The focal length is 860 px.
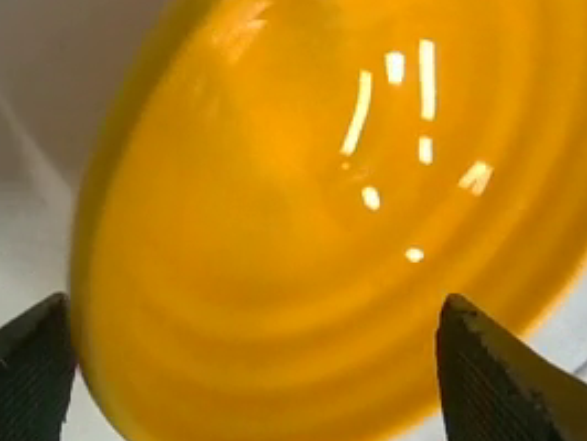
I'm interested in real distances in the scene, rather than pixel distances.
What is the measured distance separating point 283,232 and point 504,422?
82 mm

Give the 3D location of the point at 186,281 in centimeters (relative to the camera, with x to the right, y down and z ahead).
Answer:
(-2.0, 1.2, 16.5)

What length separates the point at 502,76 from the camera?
183 mm

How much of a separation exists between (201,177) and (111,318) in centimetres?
3.5

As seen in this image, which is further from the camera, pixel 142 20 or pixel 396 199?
pixel 396 199

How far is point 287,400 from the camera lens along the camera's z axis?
0.178 metres

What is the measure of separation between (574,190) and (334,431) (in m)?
0.075

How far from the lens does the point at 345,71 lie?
0.567 feet

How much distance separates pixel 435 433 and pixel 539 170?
0.473ft

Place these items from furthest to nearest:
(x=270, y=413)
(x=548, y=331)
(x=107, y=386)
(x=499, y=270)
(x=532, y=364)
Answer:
1. (x=548, y=331)
2. (x=499, y=270)
3. (x=270, y=413)
4. (x=107, y=386)
5. (x=532, y=364)

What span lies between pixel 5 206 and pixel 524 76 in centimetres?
10.9

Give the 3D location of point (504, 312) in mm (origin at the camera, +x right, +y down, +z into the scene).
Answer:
(49, 21, 198)

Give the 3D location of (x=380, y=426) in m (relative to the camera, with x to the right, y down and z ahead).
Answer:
(0.019, 0.044, 0.185)

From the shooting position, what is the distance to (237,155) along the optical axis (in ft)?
0.552

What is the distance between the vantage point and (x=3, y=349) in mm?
111

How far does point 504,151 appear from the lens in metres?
0.192

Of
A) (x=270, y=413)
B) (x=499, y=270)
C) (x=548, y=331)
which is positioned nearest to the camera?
(x=270, y=413)

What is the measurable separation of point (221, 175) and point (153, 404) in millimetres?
45

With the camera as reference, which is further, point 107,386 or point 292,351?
point 292,351

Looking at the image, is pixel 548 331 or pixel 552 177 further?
pixel 548 331

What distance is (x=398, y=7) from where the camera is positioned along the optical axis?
16.8cm

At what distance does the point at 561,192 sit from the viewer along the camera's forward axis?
19.3 cm

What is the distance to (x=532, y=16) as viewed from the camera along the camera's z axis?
0.565ft
